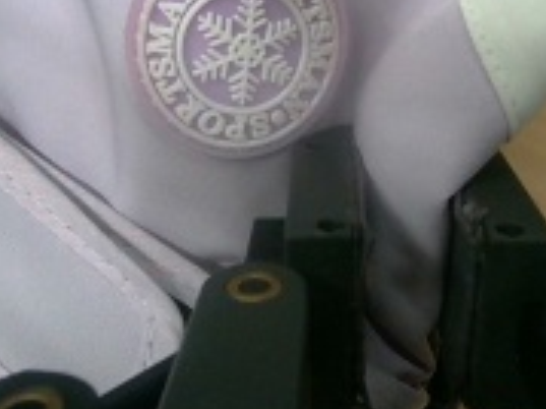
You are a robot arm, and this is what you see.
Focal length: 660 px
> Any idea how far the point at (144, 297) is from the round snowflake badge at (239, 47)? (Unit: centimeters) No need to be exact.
about 3 centimeters
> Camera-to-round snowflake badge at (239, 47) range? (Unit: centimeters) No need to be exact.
about 8 centimeters
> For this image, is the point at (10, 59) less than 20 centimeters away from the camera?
yes
